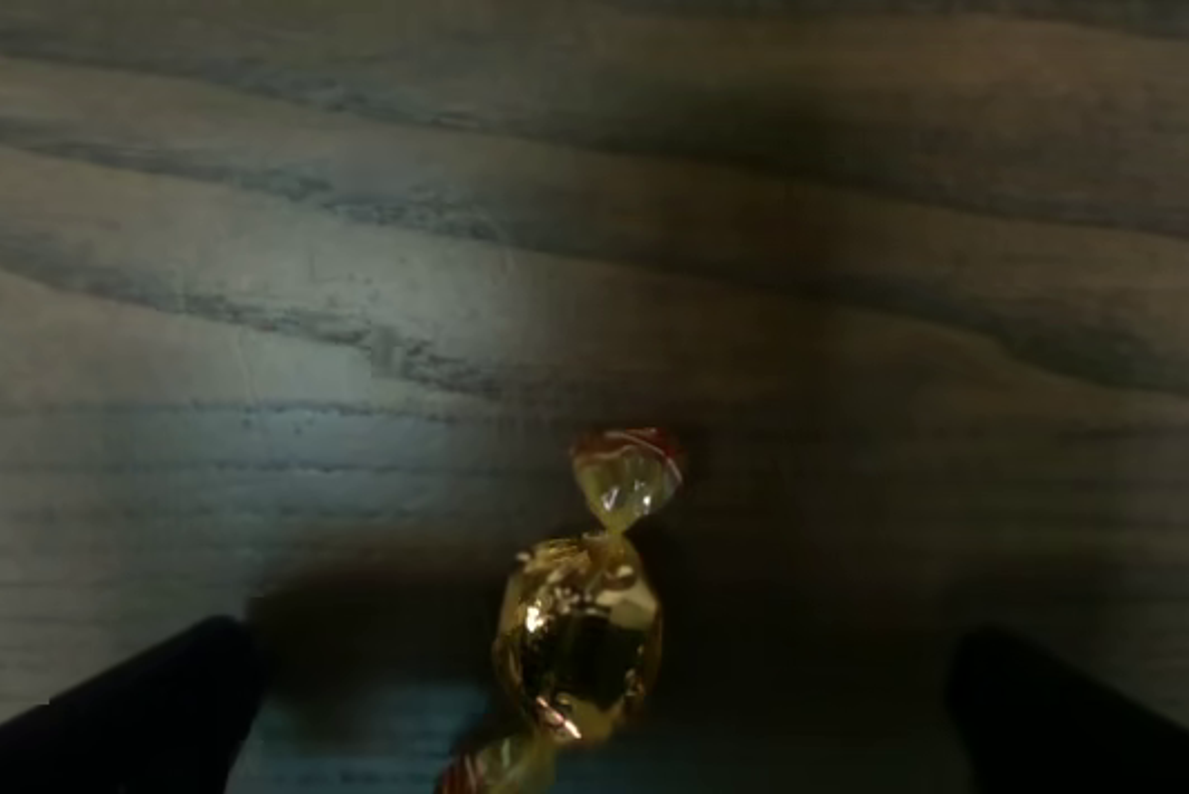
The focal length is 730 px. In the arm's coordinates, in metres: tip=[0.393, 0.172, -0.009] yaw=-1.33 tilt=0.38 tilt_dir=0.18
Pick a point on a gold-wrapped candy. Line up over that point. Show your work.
Gold-wrapped candy: pixel (579, 627)
Spot straight below the gripper: (619, 623)
Offset right in the picture ≈ -0.005 m
Offset up in the picture ≈ 0.003 m
Picture right, in the arm's axes = (cos(yaw), sin(yaw)) = (cos(-1.33), sin(-1.33)) = (0.238, -0.971)
Picture up, in the arm's axes = (-sin(yaw), cos(yaw)) = (0.971, 0.238)
Move = offset right × picture right + offset up × picture up = -0.005 × (0.238, -0.971) + 0.003 × (0.971, 0.238) = (0.002, 0.006) m
Target = tip + move = (0.393, 0.172) + (0.002, 0.006) = (0.395, 0.178) m
Distance to move = √(0.002² + 0.006²) = 0.006 m
Lined up before moving (within 0.02 m)? 0.006 < 0.02, so yes
